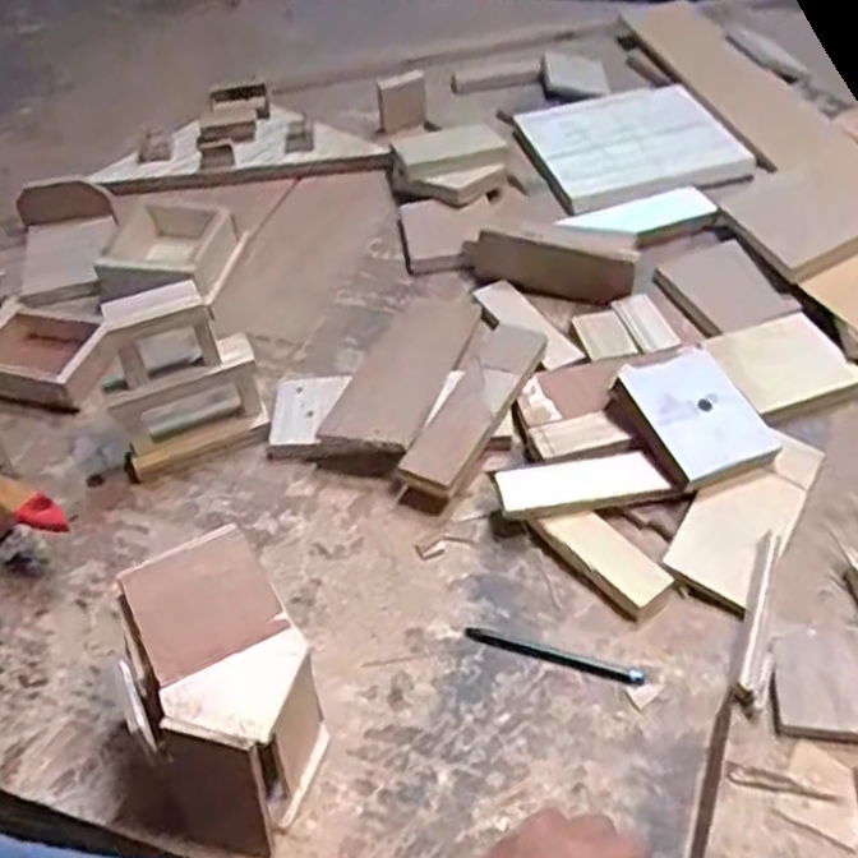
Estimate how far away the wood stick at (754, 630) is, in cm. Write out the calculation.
Endpoints: (771, 530), (743, 705)
Physical span ≈ 11.1 cm
Span in the image = √((771 − 743)² + (705 − 530)²) = 177 px
Focal length ≈ 860 px
Depth = focal length × physical span / span in the image = 860 × 11.1 / 177 = 53.9 cm
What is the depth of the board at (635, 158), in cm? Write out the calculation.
Endpoints: (514, 116), (755, 170)
Physical span ≈ 26.8 cm
Span in the image = √((755 − 514)² + (170 − 116)²) = 247 px
Depth = focal length × physical span / span in the image = 860 × 26.8 / 247 = 93.3 cm
